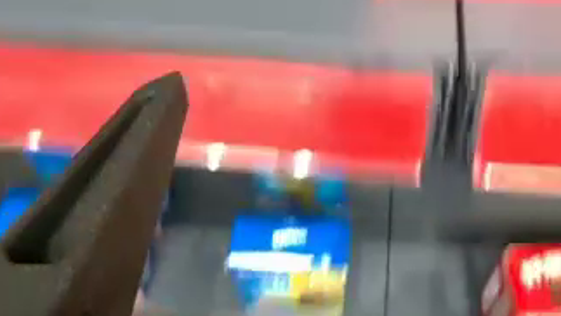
What depth does the camera see the spot at (211, 106) at (centimeters)? Round it.
Answer:
23 cm.
Checking: how far is the spot at (211, 106) from the spot at (509, 39) (centimeters)? Round it.
Answer:
12 cm.
Check which of the spot at (285, 287) and the spot at (509, 39) is farther from the camera.
Answer:
The spot at (285, 287).
the spot at (544, 99) vs the spot at (454, 287), which is further away
Answer:
The spot at (454, 287).
Depth of the spot at (542, 309) from the viewer (centimeters)? Round it.
Answer:
47 cm.
What is the distance between the camera and the spot at (257, 247) (centimeters)? Round it.
Answer:
49 cm.
